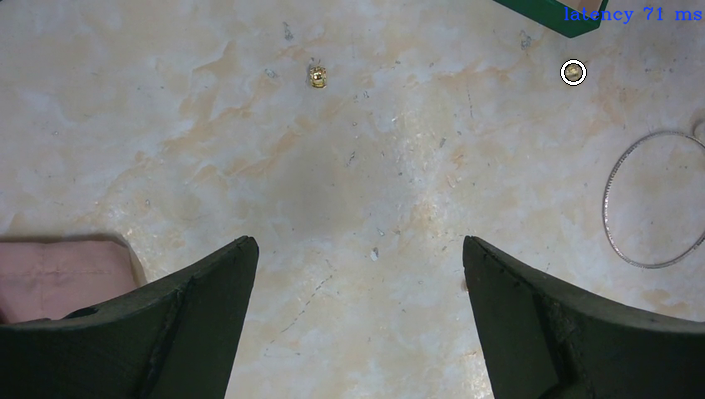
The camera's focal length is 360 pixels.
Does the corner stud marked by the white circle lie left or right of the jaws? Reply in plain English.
Right, I think.

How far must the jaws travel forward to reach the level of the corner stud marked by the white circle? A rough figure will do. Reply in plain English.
Around 14 cm to go.

